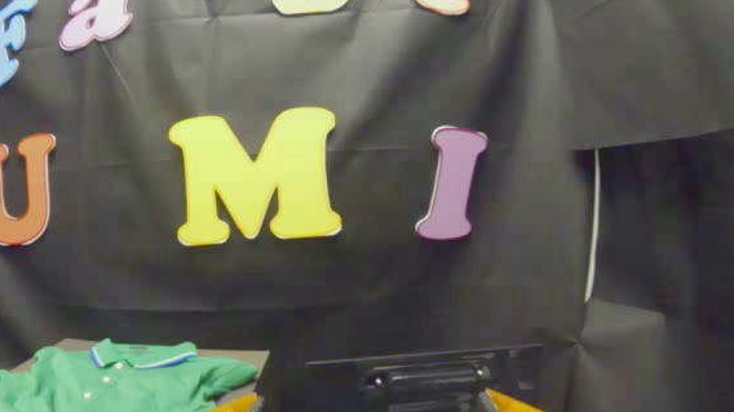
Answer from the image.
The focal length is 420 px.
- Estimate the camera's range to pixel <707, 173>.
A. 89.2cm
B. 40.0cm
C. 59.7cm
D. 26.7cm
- C
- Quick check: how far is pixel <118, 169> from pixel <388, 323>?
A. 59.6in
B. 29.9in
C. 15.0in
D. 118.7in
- B
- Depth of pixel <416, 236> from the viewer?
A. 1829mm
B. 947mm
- B
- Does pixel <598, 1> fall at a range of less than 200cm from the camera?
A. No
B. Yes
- B
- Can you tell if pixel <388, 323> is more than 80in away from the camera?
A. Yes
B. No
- B
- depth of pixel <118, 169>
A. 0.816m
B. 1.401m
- A
